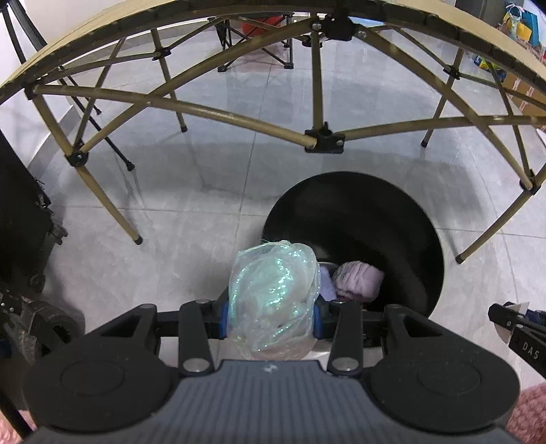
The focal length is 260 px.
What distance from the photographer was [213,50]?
46.89 inches

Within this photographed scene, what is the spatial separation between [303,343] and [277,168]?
62.0 centimetres

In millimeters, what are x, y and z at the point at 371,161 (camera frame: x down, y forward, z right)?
(-198, 696, 294)

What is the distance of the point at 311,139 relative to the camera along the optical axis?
28.8 cm

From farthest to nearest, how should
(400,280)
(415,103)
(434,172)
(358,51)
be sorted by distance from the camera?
(358,51) → (415,103) → (434,172) → (400,280)

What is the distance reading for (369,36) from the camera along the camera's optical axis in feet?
0.53

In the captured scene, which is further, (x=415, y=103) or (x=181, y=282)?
(x=415, y=103)

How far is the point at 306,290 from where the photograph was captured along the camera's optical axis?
117mm

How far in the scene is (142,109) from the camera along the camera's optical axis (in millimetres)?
260

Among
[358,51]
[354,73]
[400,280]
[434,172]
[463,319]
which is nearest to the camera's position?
[400,280]

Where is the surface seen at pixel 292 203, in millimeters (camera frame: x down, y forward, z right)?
(-31, 321, 26)

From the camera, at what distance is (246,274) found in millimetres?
122

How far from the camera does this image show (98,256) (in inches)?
22.53

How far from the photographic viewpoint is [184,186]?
67.2 centimetres

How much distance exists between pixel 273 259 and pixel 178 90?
1.11 metres

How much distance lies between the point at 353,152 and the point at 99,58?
231.6 cm

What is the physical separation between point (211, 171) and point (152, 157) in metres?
0.23

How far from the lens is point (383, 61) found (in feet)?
3.59

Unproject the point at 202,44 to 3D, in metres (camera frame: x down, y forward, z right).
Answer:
(-1.157, 1.263, -0.441)

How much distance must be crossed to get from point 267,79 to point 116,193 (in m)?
0.75

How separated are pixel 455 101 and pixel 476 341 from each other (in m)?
0.56

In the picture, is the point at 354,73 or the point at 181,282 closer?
the point at 181,282
